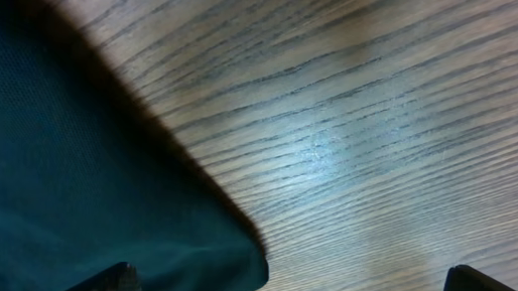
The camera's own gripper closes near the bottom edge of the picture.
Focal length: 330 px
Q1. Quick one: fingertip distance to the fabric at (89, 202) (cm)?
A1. 11.3 centimetres.

